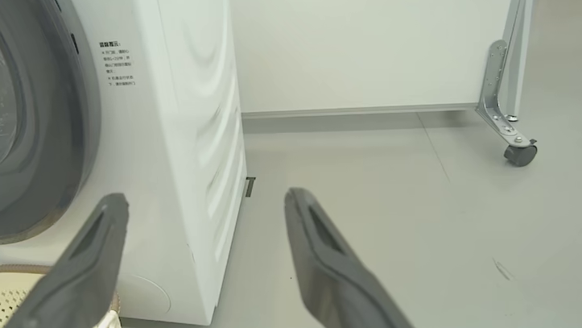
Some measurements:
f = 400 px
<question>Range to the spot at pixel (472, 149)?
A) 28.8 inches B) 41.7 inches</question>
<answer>B)</answer>
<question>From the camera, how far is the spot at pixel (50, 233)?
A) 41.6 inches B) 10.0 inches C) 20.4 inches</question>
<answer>C)</answer>
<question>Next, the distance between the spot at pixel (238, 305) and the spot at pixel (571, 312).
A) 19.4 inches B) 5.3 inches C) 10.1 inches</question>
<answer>A)</answer>
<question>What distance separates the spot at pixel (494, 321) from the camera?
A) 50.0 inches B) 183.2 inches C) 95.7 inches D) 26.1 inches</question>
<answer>D)</answer>
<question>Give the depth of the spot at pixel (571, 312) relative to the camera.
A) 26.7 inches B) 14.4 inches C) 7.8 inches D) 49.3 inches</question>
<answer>A)</answer>
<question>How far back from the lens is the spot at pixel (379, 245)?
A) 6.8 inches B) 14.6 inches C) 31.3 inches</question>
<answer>C)</answer>
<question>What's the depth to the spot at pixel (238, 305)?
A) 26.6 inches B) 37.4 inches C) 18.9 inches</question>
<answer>A)</answer>
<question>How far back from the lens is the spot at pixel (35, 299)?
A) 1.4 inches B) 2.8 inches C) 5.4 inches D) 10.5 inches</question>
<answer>B)</answer>
